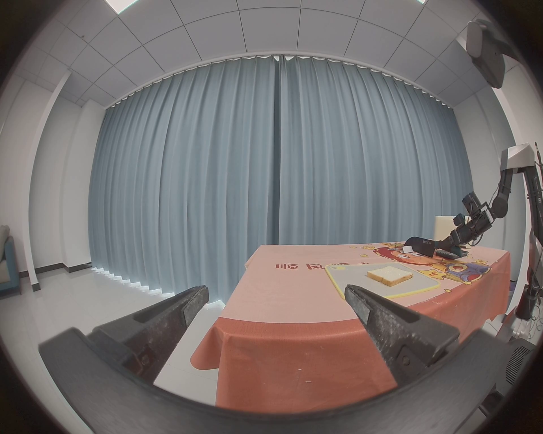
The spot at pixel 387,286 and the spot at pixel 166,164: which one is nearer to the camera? spot at pixel 387,286
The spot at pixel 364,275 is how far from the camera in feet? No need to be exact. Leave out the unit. 1
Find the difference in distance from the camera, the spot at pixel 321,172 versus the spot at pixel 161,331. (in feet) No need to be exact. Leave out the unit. 4
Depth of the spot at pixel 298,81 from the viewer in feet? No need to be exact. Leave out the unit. 4
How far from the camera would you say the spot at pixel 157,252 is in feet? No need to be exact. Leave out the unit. 4
